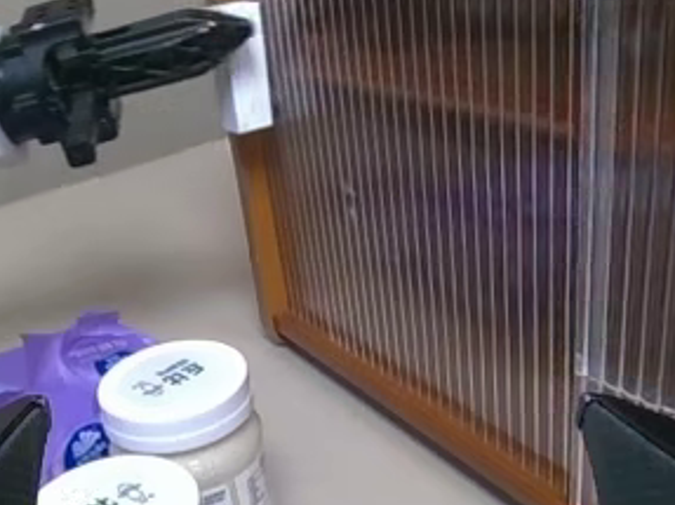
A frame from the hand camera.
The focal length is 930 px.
Query: How far back from point (535, 499) is point (179, 43) along the optical axis?
Result: 0.061 m
Query: How far back from point (669, 217) is point (452, 259) along the optical axis?
Result: 0.099 m
Query: Roughly how far is point (535, 499) from point (398, 250) in the actual scene?
Result: 0.118 m
Query: At what distance from the camera does point (64, 353) appear?
Result: 0.411 m
Query: Can you measure point (452, 259) to point (64, 353)?
Result: 0.178 m
Query: What is the distance between the camera and point (398, 250)?
Result: 0.406 m
Query: Find the distance between point (201, 17) and the camera.
Result: 0.430 m
Query: Length of the straight line joining point (201, 17) and point (669, 217)?
Result: 0.239 m
